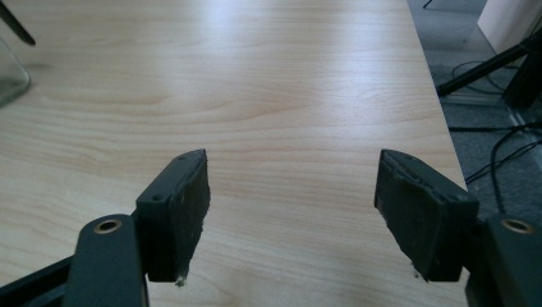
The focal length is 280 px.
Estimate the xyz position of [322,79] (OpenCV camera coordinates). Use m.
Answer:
(0.042, -0.058, 0.221)

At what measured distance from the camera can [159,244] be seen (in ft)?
0.225

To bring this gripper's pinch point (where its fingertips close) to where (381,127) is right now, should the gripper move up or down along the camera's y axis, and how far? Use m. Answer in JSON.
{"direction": "up", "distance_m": 0.023}

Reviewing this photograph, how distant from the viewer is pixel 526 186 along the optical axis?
92.8cm

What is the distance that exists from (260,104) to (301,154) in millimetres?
60

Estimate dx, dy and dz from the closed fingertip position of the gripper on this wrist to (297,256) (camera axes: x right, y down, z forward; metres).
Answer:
(0.003, 0.039, 0.011)

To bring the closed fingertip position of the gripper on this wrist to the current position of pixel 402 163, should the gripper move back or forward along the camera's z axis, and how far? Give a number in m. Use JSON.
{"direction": "back", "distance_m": 0.026}

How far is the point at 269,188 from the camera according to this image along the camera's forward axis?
0.150 meters

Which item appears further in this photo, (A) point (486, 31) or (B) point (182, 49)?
(A) point (486, 31)

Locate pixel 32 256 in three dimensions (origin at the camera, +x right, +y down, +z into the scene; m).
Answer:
(-0.117, 0.051, 0.136)

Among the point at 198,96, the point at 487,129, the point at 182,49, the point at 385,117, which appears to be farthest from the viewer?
the point at 487,129

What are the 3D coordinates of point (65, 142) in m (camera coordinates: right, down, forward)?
(-0.145, -0.007, 0.195)

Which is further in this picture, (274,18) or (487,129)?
(487,129)

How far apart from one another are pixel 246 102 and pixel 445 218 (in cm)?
16.4

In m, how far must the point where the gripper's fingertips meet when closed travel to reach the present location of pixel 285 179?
0.042

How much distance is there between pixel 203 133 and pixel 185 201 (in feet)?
0.382

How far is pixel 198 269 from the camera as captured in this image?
0.123 metres

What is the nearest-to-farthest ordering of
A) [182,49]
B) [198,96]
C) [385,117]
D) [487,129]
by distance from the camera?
[385,117] → [198,96] → [182,49] → [487,129]

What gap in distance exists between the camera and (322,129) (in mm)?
179

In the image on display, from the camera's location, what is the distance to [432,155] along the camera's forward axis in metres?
0.156

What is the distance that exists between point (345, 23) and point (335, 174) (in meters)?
0.210

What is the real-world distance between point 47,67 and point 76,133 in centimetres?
14.5

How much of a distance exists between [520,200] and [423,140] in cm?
103.9

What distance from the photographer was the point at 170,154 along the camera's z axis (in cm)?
17.7

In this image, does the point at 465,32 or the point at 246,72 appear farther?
the point at 465,32

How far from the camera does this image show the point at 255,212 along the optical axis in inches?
5.54

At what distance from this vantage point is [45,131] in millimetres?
207
